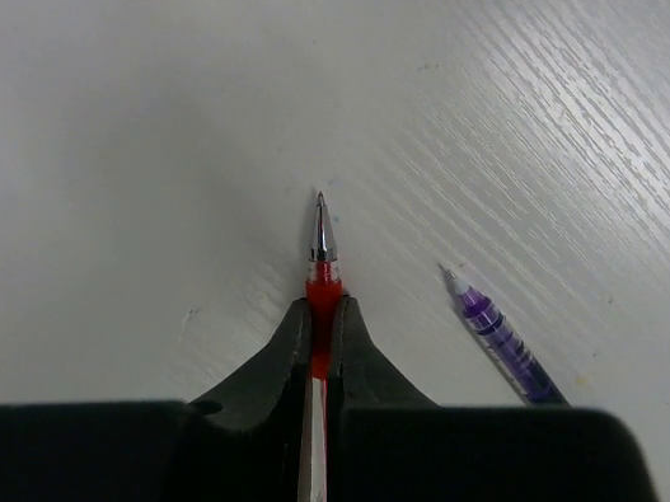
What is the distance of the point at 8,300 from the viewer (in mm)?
157

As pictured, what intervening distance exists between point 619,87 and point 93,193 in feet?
0.480

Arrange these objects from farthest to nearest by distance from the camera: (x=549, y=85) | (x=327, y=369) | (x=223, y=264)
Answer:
(x=223, y=264)
(x=549, y=85)
(x=327, y=369)

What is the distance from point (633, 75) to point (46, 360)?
0.190 m

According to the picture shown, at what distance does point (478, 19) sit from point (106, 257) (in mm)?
123

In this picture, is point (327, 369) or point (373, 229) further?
point (373, 229)

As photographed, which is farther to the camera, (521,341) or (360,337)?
(521,341)

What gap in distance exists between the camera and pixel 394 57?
5.07 inches

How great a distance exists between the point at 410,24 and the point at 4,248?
0.440 ft

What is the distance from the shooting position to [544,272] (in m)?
0.141

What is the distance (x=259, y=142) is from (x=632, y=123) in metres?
0.099

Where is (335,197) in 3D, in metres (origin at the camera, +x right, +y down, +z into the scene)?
(0.000, -0.015, 0.140)

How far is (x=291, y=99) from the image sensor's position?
13.4 centimetres

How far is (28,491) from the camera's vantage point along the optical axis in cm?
3.1

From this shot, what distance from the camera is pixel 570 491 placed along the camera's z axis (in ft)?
0.098

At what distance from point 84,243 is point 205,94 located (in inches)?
2.27

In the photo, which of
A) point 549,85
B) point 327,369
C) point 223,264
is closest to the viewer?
point 327,369

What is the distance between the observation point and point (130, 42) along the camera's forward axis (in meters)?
0.133

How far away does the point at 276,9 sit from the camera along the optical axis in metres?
0.128

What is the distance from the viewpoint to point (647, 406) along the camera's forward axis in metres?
0.150

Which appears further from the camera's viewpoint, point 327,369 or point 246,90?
point 246,90

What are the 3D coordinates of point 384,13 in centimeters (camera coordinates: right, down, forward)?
(1.3, -6.0, 12.6)

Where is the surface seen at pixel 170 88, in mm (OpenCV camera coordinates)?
(-44, -44, 135)
